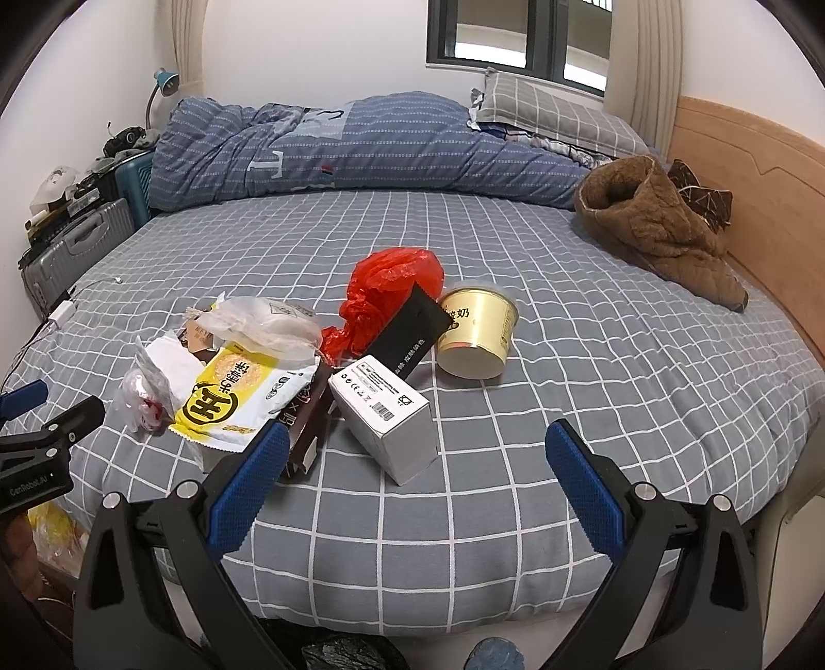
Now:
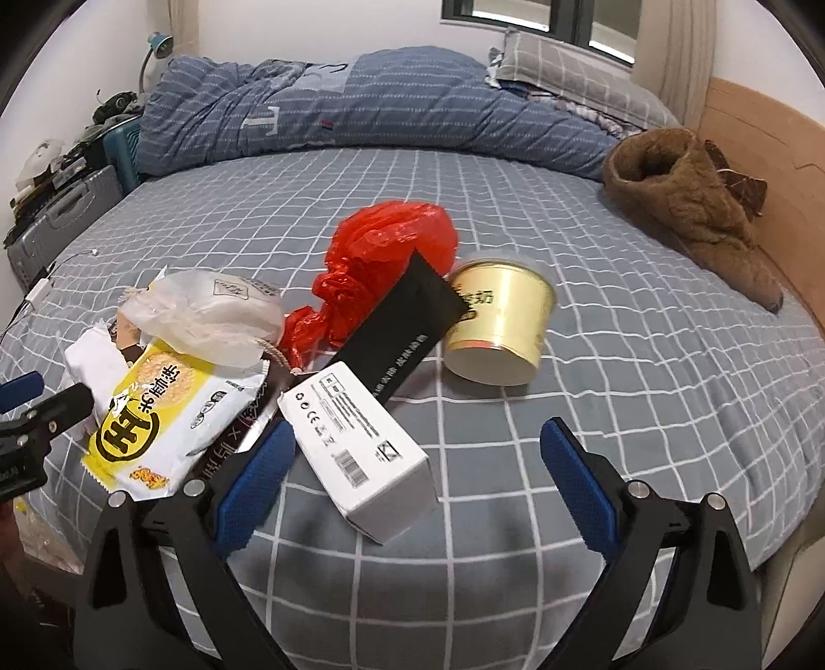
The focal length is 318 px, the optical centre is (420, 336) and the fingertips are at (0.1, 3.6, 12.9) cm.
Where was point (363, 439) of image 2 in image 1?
[389, 395]
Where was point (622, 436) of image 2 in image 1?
[579, 413]
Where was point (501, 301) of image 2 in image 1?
[475, 315]
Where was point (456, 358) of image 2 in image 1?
[446, 358]
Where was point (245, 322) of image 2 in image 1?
[294, 334]
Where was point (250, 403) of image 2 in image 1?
[306, 385]
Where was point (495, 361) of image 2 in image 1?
[473, 357]
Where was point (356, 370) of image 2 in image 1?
[380, 360]
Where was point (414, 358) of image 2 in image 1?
[417, 356]
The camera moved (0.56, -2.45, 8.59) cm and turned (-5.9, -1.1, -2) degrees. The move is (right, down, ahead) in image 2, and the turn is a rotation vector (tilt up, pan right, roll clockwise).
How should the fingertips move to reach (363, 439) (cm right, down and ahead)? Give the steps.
Same point in image 1: (389, 395)
Lens distortion: small
Corrected for the turn = (389, 395) rotated by (5.9, 1.1, 2) degrees = (394, 361)
Shift in y = 361 - 439 = -78 px
Pixels from centre = 361 - 336 = 25 px
Depth = (focal length * move down - pixels from centre * move ahead) / shift = (318 * (-2.45) - 25 * 8.59) / (-78) = (-779.1 - 214.75) / (-78) = -993.85 / (-78) = 12.7 cm
Right of the camera ≈ -2.4 cm
Down from the camera ≈ 4.4 cm
From the fingertips = (right, down, depth) - fingertips = (-2.4, 4.4, 12.7) - (0.1, 3.6, 12.9) = (-2.5, 0.8, -0.2) cm
If I closed now, would that point be between the fingertips? maybe
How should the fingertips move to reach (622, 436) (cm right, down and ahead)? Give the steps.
Same point in image 1: (579, 413)
Lens distortion: too large to triangulate
Depth ≈ 20.3 cm
Right of the camera ≈ 15.7 cm
Down from the camera ≈ 7.9 cm
From the fingertips = (right, down, depth) - fingertips = (15.7, 7.9, 20.3) - (0.1, 3.6, 12.9) = (15.6, 4.3, 7.4) cm
If I closed now, would that point be between the fingertips? no
